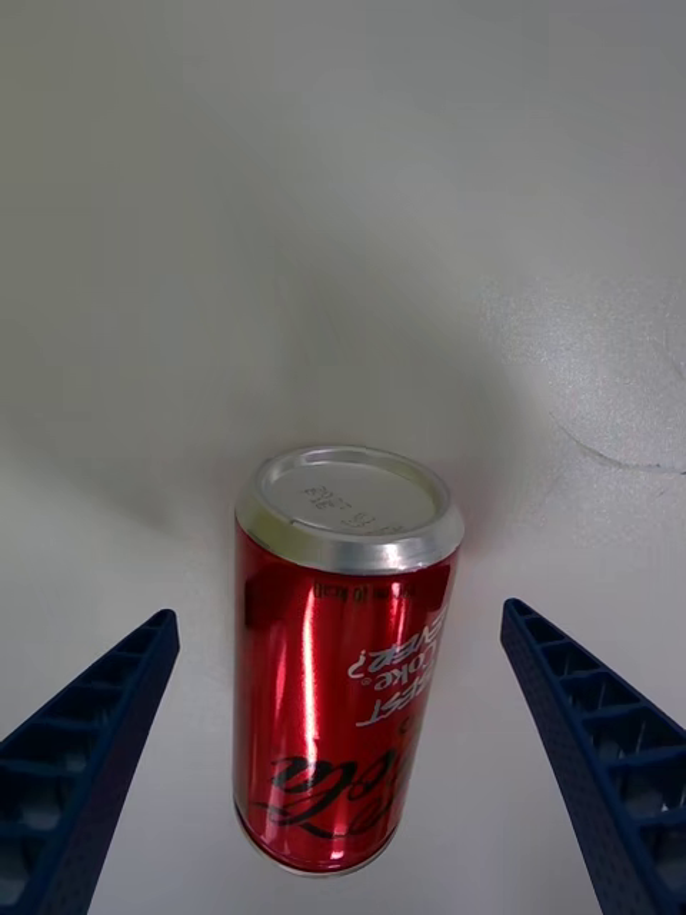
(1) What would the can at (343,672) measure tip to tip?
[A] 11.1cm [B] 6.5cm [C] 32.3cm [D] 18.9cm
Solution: [A] 11.1cm
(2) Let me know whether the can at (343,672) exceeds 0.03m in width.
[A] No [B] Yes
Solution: [B] Yes
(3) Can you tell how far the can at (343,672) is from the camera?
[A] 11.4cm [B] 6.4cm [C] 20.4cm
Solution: [A] 11.4cm
